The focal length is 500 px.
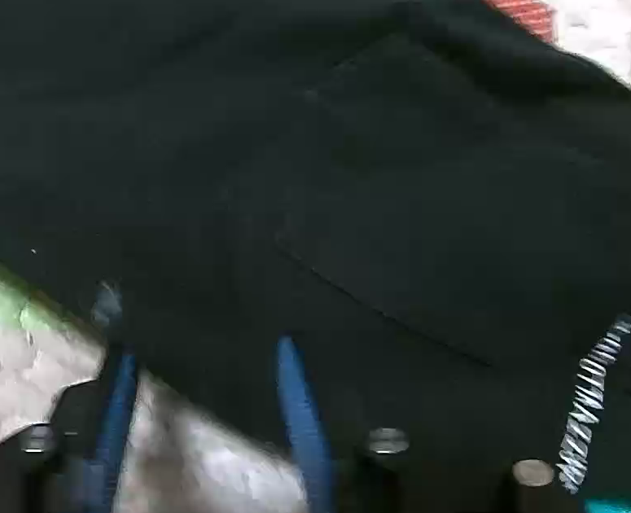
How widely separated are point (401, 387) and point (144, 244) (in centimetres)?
7.5

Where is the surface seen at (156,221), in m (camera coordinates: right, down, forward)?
(-0.039, -0.008, 0.118)

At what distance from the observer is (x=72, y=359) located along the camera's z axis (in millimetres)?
118

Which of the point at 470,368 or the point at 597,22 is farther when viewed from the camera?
the point at 597,22

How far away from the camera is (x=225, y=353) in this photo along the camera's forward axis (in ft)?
0.389

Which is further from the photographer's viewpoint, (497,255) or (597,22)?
(597,22)

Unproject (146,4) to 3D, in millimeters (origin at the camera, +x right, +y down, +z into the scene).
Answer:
(-47, -73, 126)

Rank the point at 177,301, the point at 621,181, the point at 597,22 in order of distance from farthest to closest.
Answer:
the point at 597,22 > the point at 621,181 > the point at 177,301

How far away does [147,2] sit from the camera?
0.126 meters

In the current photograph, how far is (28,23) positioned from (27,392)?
109 mm

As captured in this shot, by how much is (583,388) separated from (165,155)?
143 mm

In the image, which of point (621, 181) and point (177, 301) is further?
point (621, 181)

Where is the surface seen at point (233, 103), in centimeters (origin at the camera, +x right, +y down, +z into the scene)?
(-2.1, -4.1, 12.9)

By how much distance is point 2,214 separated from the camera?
11.0 cm

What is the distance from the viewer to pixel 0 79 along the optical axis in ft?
0.379

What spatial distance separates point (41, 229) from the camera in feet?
0.369

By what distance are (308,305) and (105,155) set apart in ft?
0.212

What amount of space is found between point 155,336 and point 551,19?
18.9 centimetres

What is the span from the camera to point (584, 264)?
5.44 inches

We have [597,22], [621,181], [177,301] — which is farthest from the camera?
[597,22]

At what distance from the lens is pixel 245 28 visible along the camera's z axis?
0.131 meters

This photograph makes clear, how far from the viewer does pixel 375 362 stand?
0.414ft

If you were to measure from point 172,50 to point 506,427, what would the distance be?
143mm
